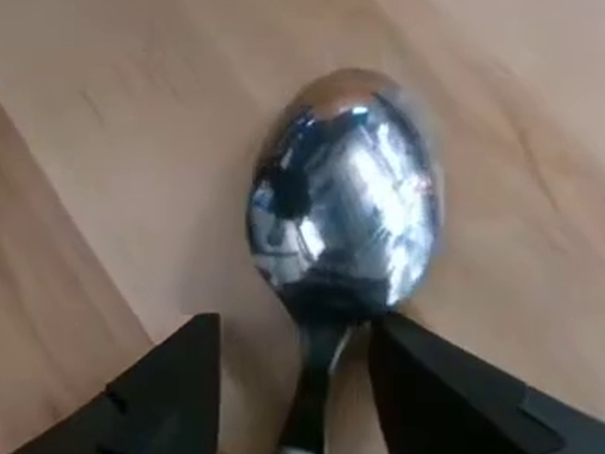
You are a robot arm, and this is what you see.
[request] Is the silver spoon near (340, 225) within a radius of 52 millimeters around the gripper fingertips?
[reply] yep
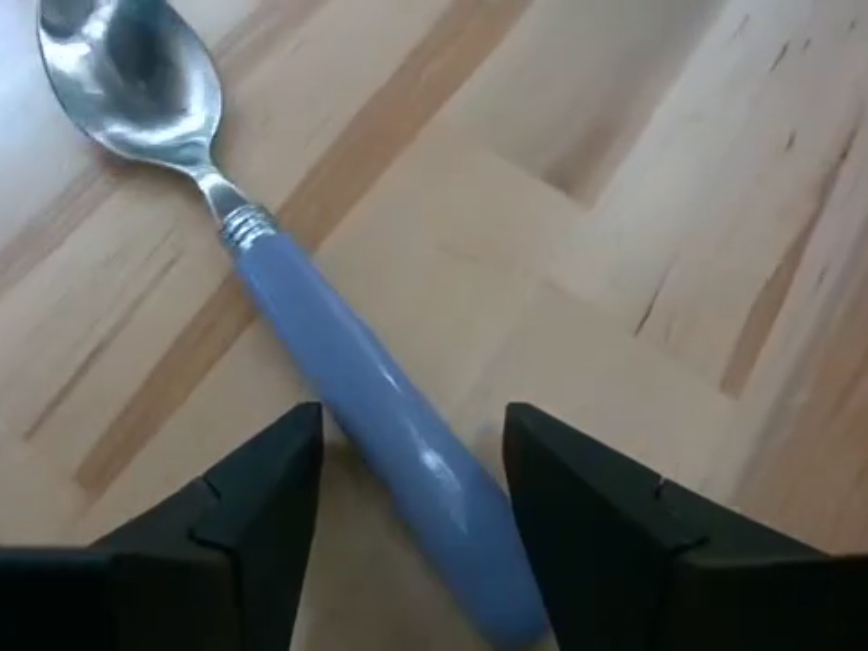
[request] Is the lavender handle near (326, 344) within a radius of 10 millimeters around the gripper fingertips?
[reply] nope
